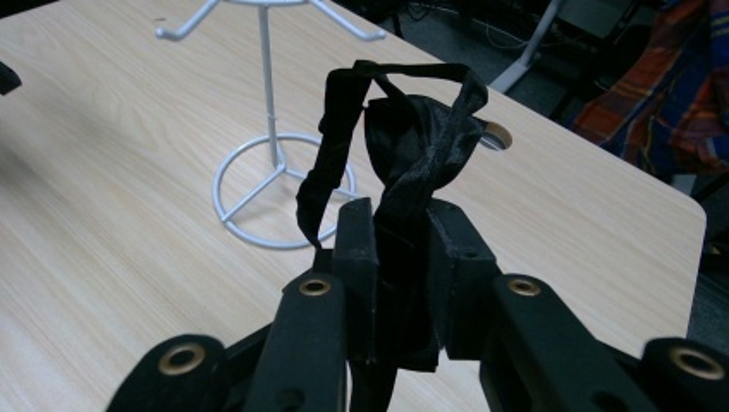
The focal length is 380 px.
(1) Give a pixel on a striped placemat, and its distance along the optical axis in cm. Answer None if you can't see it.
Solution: None
(2) What depth does the camera see the black strap seen at (404, 129) at? Roughly is fine. Answer None if you can't see it.
Solution: ~11 centimeters.
